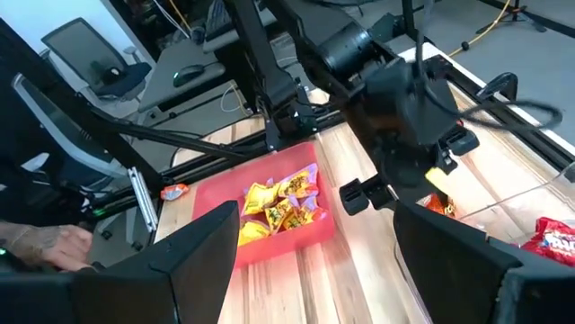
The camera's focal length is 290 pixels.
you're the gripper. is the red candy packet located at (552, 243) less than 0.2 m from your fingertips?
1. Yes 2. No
2
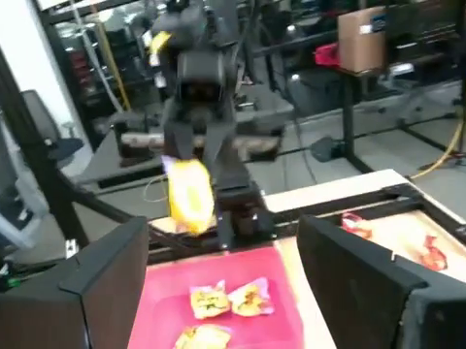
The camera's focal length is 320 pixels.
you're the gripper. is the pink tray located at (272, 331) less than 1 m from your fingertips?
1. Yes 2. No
1
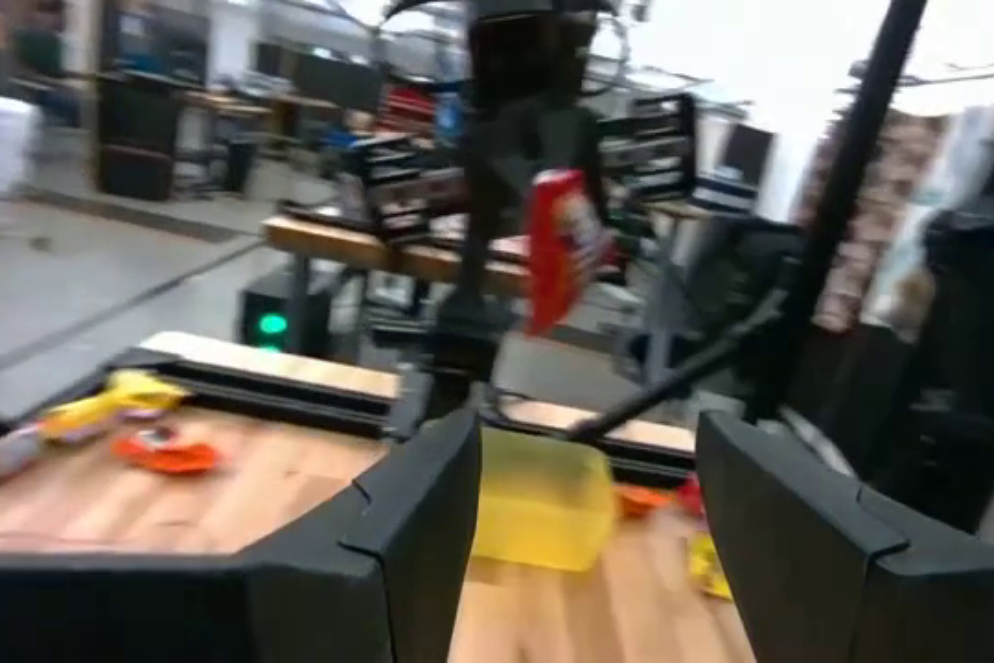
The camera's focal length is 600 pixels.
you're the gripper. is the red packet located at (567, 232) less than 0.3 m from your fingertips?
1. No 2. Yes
2
